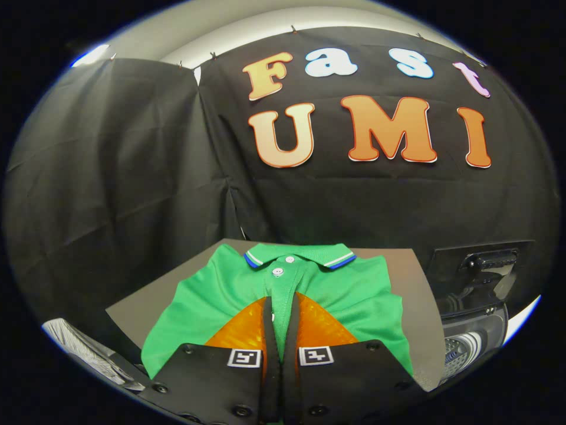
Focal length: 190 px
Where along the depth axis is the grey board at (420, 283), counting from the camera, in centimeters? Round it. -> 20 centimeters
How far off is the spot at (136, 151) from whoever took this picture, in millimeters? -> 646 millimeters
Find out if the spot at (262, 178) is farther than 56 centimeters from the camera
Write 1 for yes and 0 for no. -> 1
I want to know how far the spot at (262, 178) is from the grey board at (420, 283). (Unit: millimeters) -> 898 millimeters
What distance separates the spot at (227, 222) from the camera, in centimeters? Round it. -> 108 centimeters
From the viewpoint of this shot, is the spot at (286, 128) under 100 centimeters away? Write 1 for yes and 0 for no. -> 1
